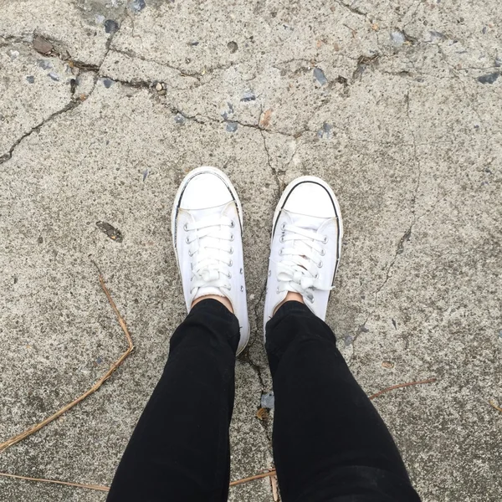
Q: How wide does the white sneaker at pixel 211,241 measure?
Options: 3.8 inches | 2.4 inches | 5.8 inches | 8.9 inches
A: 3.8 inches
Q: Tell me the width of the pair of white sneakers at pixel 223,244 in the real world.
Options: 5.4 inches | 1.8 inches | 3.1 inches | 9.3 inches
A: 9.3 inches
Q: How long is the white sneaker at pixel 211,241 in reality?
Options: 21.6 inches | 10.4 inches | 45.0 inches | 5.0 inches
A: 10.4 inches
